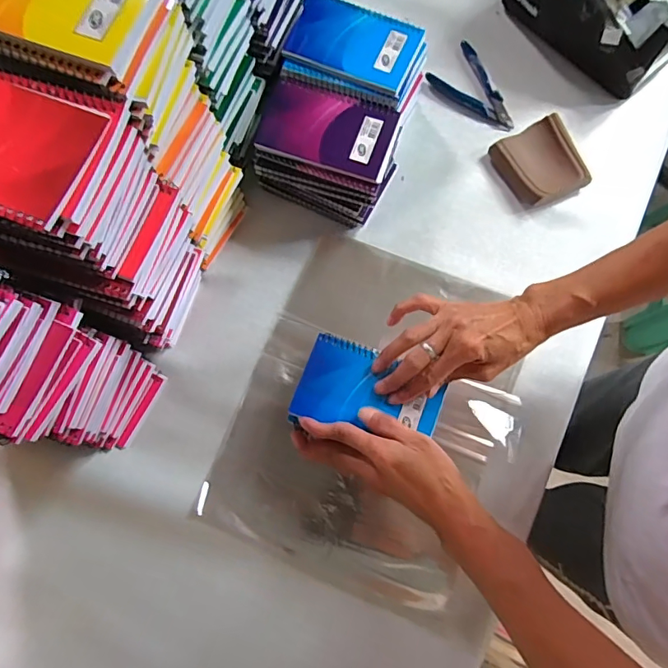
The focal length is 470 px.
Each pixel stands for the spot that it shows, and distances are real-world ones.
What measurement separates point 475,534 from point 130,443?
1.131 ft

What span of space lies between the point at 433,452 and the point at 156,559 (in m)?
0.294

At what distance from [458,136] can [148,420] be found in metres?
0.478

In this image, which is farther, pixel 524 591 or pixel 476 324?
pixel 476 324

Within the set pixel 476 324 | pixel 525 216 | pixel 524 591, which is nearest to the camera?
pixel 524 591

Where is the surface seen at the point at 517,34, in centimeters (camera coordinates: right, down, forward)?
(23.0, -37.4, 59.1)

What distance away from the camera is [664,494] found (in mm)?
362

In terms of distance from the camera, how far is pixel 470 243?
536 mm

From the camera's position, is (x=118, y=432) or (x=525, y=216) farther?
(x=525, y=216)

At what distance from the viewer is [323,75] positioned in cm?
49.5

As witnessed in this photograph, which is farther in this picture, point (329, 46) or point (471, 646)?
point (329, 46)

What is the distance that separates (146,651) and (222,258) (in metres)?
0.404

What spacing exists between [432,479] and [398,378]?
9.0cm

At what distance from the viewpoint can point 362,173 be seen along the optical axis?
465 mm

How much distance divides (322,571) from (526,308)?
0.311m

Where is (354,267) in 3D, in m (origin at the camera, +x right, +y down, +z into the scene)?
(0.024, -0.075, 0.534)

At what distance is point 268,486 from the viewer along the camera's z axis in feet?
1.581

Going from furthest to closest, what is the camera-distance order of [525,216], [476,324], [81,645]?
[525,216]
[81,645]
[476,324]

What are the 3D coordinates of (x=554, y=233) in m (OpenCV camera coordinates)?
(0.250, -0.114, 0.537)

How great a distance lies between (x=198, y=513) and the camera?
1.521 ft

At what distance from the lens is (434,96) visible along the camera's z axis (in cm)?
58.0

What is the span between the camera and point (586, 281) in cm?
39.7

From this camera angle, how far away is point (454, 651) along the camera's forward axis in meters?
0.434
